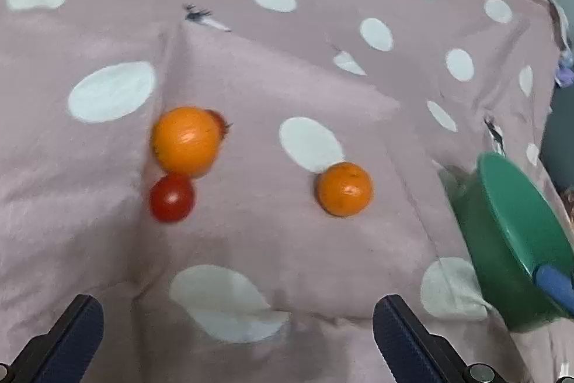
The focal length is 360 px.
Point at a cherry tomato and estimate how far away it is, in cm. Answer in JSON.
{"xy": [173, 195], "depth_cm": 20.8}
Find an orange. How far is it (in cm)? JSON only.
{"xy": [345, 186], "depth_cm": 26.3}
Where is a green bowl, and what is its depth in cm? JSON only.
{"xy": [487, 223], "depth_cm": 25.6}
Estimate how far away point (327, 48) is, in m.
0.469
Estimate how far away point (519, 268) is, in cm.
22.4
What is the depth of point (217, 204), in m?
0.246
